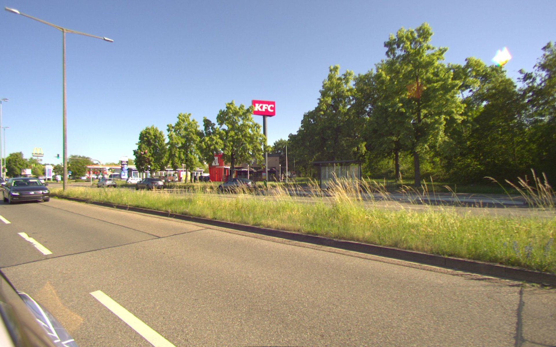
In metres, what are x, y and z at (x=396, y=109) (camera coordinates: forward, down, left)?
(21.00, -4.48, -8.93)

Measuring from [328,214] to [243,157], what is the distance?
3628cm

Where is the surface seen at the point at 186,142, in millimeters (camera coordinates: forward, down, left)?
(47596, -4723, 14333)

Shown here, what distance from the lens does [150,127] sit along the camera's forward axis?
186 feet

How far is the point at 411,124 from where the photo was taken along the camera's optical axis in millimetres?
21126

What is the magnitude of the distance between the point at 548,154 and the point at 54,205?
3716 centimetres

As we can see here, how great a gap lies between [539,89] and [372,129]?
476 inches

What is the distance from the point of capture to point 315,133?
2856 centimetres

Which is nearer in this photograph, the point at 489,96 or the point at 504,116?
the point at 504,116

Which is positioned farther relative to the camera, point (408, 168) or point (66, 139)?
point (408, 168)

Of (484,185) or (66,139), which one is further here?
(484,185)

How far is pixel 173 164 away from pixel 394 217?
1850 inches

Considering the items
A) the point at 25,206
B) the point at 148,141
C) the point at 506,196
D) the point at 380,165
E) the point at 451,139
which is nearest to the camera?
the point at 25,206

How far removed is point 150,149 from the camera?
180ft

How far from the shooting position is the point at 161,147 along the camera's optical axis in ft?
154

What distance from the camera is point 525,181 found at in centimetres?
2272

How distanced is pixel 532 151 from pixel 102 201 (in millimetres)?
30124

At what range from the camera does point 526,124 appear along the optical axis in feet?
70.2

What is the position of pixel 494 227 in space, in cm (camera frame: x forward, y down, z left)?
(527, 98, -402)

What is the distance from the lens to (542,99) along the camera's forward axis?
20534 millimetres

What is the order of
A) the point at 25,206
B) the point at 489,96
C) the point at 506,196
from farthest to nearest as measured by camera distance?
the point at 489,96, the point at 506,196, the point at 25,206

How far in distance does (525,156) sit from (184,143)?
1680 inches

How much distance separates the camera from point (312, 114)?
99.7ft
